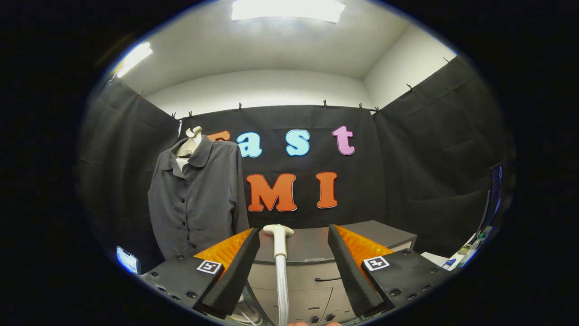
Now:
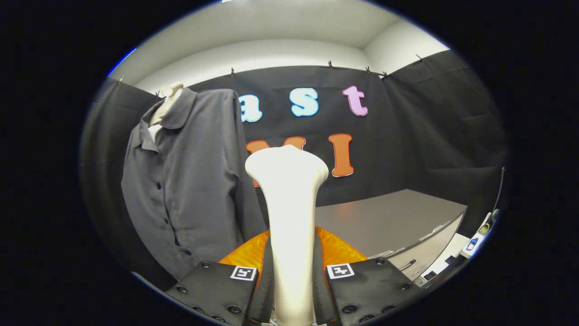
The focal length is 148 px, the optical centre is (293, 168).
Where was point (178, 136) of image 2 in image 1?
[200, 172]
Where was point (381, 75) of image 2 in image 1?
[372, 111]
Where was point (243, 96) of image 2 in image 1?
[247, 133]
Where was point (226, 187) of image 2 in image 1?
[228, 207]
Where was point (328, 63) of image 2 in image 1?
[323, 102]
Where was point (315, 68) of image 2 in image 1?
[311, 108]
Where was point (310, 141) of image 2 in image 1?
[299, 177]
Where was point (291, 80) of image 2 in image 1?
[289, 120]
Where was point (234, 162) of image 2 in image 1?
[234, 194]
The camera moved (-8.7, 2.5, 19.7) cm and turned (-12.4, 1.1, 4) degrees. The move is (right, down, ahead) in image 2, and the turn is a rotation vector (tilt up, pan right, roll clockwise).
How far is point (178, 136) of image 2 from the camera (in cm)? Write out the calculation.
Match in image 1: (200, 172)
Lens distortion: too large to triangulate
Depth by eye ≈ 25.8 cm
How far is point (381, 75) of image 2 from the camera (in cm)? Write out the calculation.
Match in image 1: (372, 111)
Lens distortion: too large to triangulate
Depth by eye ≈ 96.9 cm
